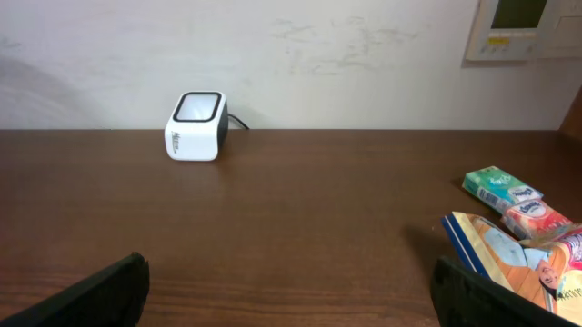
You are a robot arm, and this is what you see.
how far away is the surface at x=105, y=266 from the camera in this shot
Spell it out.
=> Thirty-one centimetres.
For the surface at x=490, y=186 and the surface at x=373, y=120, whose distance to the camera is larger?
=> The surface at x=373, y=120.
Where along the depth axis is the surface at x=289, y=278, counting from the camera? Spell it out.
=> Thirty centimetres.
